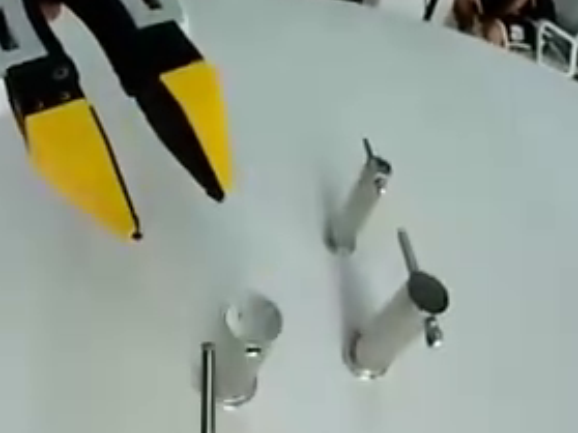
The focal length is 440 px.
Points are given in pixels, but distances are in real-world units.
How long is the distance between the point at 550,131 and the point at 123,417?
0.53 metres

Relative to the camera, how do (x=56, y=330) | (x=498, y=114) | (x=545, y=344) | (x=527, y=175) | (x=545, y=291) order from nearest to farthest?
1. (x=56, y=330)
2. (x=545, y=344)
3. (x=545, y=291)
4. (x=527, y=175)
5. (x=498, y=114)

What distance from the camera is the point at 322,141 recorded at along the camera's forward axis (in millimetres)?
317

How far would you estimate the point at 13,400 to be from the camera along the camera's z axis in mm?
153

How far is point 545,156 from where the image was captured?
0.41m

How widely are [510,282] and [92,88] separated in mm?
336

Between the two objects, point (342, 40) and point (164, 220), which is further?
point (342, 40)

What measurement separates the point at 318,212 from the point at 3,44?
195mm

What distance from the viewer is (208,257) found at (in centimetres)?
22.8

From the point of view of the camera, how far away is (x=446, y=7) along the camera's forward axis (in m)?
1.86

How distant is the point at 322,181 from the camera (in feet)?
0.95

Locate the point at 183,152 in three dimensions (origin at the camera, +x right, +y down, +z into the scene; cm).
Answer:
(-3.6, -2.3, 14.9)

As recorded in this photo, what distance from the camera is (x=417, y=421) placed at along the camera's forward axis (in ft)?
0.64

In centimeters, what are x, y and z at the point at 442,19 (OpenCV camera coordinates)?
(78.7, -95.7, 191.4)

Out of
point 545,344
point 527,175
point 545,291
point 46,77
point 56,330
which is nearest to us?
point 46,77

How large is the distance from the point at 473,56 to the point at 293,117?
1.162ft

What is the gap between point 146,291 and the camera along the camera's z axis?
0.21 meters

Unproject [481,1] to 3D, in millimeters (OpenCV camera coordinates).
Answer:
(1052, -1118, 1939)

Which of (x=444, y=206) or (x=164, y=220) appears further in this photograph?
(x=444, y=206)

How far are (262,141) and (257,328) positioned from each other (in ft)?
0.61

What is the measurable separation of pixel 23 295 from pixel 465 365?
0.783 ft

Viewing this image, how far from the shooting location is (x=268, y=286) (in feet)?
0.74
